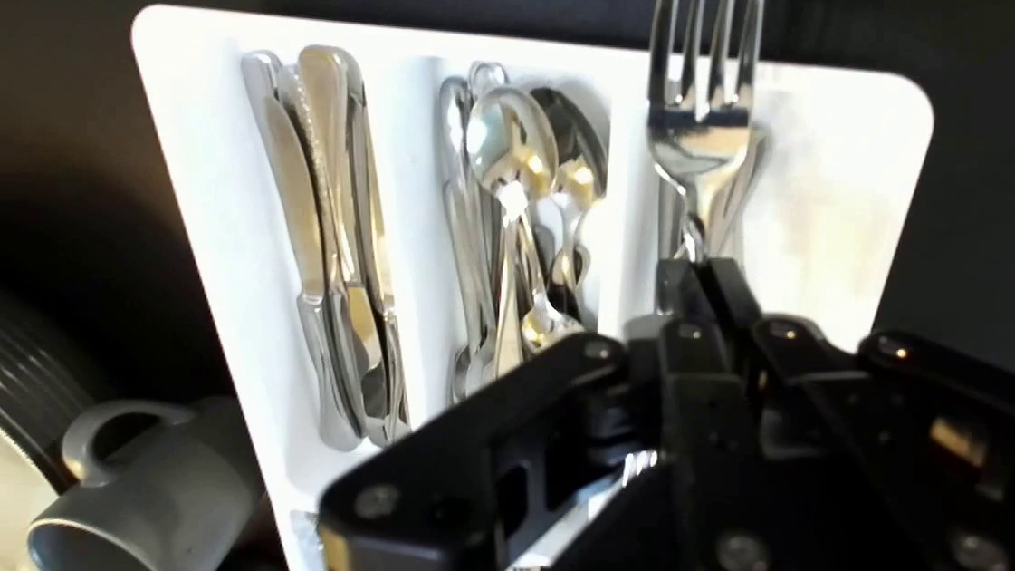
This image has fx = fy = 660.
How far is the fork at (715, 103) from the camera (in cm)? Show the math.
True size ≈ 2.7 cm
Opposite edges: (647, 96), (752, 107)
Apparent size = √((752 - 647)² + (107 - 96)²) = 106 px
Distance from the camera = focal length × true size / apparent size = 660 × 2.7 / 106 = 16.8 cm
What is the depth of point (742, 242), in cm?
28.1
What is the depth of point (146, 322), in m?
0.398
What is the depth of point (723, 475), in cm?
8.1
